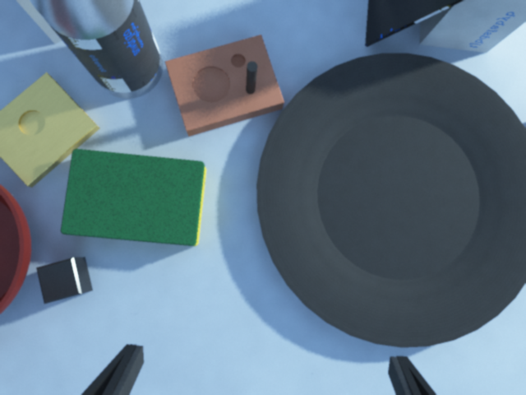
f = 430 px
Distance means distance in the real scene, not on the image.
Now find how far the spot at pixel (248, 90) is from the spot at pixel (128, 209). 0.14 m
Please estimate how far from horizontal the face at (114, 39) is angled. 90 deg
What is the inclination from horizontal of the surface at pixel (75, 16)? 65 deg
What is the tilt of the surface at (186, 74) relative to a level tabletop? 0 deg
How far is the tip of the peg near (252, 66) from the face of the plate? 0.05 m
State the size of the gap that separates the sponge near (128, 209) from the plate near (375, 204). 0.04 m
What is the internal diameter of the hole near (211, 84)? 0.03 m
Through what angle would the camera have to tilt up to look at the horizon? 82 deg
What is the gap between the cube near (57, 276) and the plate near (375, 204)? 0.14 m
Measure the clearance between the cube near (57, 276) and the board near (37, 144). 0.07 m
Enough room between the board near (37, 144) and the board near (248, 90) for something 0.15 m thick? no
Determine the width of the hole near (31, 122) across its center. 0.02 m
